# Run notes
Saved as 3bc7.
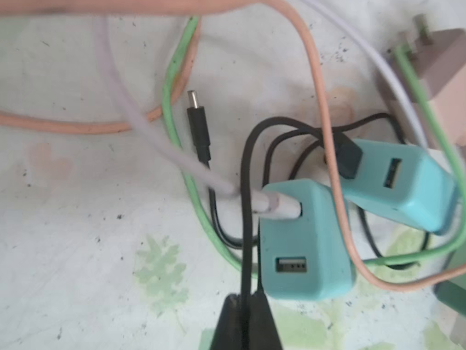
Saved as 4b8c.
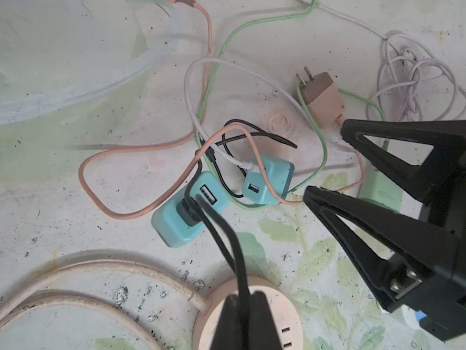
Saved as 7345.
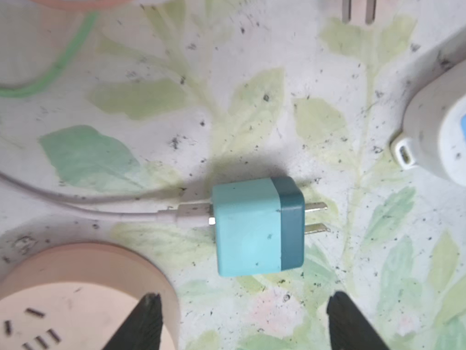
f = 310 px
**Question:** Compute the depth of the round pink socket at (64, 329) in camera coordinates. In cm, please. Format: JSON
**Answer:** {"answer_cm": 15.6}

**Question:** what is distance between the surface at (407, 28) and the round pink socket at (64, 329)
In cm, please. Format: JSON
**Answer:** {"answer_cm": 22.0}

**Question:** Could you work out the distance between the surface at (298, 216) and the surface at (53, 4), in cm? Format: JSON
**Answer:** {"answer_cm": 14.3}

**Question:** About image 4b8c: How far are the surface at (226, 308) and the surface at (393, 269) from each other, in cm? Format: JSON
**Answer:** {"answer_cm": 13.0}

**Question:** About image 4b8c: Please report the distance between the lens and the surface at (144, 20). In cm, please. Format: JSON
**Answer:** {"answer_cm": 30.0}

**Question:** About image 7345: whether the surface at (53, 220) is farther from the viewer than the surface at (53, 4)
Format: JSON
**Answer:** {"answer": true}

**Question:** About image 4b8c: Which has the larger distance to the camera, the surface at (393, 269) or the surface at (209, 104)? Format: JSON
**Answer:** {"answer": "surface at (209, 104)"}

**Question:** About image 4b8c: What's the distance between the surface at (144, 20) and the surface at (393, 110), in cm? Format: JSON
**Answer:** {"answer_cm": 30.9}

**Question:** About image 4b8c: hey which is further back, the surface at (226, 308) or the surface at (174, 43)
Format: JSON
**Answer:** {"answer": "surface at (174, 43)"}

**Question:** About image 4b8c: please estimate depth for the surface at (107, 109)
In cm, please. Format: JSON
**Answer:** {"answer_cm": 29.2}

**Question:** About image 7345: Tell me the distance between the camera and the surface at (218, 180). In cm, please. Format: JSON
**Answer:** {"answer_cm": 17.1}

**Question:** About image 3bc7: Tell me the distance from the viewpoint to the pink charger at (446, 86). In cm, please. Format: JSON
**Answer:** {"answer_cm": 14.2}

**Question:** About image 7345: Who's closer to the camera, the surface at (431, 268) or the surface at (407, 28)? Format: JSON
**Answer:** {"answer": "surface at (407, 28)"}

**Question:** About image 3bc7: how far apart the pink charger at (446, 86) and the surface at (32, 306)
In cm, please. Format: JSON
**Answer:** {"answer_cm": 20.5}

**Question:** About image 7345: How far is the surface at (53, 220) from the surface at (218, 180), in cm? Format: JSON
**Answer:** {"answer_cm": 8.6}

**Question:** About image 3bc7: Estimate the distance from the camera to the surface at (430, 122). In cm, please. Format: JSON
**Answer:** {"answer_cm": 14.3}

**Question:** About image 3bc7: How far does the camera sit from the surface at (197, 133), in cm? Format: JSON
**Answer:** {"answer_cm": 13.6}

